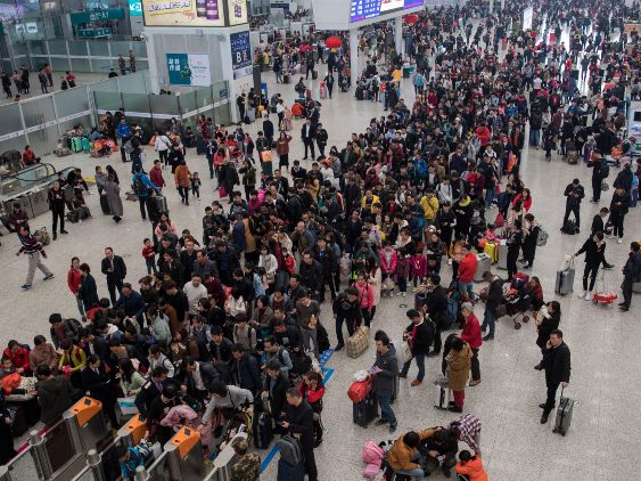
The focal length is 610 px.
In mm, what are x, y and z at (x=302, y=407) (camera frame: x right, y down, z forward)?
(-198, 1844, 6795)

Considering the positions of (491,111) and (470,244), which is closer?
(470,244)

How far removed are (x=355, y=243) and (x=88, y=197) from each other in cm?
916

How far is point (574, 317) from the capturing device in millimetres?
10568

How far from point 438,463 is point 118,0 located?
144ft

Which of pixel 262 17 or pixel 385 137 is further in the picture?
pixel 262 17

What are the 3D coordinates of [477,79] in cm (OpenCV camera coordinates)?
(652, -669, 2491)

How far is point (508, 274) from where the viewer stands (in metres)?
12.1

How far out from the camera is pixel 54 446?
24.9 ft

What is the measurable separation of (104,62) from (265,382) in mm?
28672

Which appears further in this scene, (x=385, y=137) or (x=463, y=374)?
(x=385, y=137)

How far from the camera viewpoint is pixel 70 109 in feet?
72.7

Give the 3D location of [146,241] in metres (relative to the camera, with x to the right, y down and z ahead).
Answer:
(-3.30, 0.01, 11.74)

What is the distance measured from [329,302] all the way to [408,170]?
489 centimetres

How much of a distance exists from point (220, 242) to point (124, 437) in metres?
4.27

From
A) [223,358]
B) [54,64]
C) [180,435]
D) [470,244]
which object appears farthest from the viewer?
[54,64]

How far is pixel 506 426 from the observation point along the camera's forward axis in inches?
319

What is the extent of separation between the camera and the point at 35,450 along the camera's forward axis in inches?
283

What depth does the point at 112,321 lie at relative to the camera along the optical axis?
907 centimetres

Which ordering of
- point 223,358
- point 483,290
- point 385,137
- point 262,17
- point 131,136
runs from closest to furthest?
point 223,358, point 483,290, point 385,137, point 131,136, point 262,17

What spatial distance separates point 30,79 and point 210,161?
2056 centimetres

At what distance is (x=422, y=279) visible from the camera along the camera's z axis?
11.4m

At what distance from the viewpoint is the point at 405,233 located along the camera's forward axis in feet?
36.4
